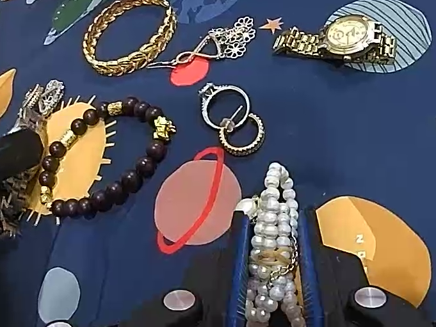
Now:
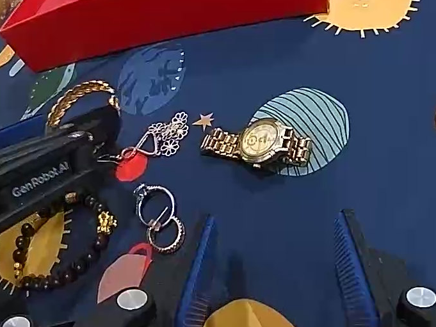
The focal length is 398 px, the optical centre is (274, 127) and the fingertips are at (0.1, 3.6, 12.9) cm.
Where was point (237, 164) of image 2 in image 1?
[319, 61]
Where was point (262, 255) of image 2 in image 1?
[360, 151]
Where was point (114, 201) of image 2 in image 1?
[171, 108]
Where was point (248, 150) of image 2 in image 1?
[335, 43]
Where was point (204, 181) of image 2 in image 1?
[280, 81]
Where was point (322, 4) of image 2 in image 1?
out of view
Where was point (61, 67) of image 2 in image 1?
out of view
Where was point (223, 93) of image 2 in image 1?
[291, 0]
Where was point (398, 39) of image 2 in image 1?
out of view
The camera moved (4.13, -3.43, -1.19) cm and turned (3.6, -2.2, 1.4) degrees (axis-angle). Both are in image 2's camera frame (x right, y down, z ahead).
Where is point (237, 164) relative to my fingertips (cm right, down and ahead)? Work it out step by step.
In image 1: (319, 61)
Lens distortion: small
Corrected for the turn = (319, 61) rotated by (-3.6, 2.2, -1.4) degrees = (333, 85)
Shift in x = 333 − 237 = 96 px
Pixels from centre = 333 − 274 = 59 px
Depth = (focal length × move right − pixels from centre × move ahead) ÷ shift = (398 × 4.13 − 59 × (-1.19)) ÷ 96 = (1643.74 − (-70.21)) ÷ 96 = 1713.95 ÷ 96 = 17.9 cm
Right of the camera = (x − centre x) × depth ÷ focal length = (237 − 274) × 17.9 ÷ 398 = -1.7 cm
Down from the camera = (y − centre y) × depth ÷ focal length = (164 − 127) × 17.9 ÷ 398 = 1.7 cm
Offset = (right, down, depth) − fingertips = (-1.7, 1.7, 17.9) − (0.1, 3.6, 12.9) = (-1.8, -1.9, 5.0) cm
Would closing now pinch that exact spot? no
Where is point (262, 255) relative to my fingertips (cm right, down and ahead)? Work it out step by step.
In image 1: (360, 151)
Lens distortion: small
Corrected for the turn = (360, 151) rotated by (-3.6, 2.2, -1.4) degrees = (378, 174)
Shift in x = 378 − 262 = 116 px
Pixels from centre = 378 − 274 = 104 px
Depth = (focal length × move right − pixels from centre × move ahead) ÷ shift = (398 × 4.13 − 104 × (-1.19)) ÷ 116 = (1643.74 − (-123.76)) ÷ 116 = 1767.5 ÷ 116 = 15.2 cm
Right of the camera ≈ -0.5 cm
Down from the camera ≈ 5.1 cm
Offset = (right, down, depth) − fingertips = (-0.5, 5.1, 15.2) − (0.1, 3.6, 12.9) = (-0.6, 1.5, 2.3) cm
Would closing now pinch that exact spot? no
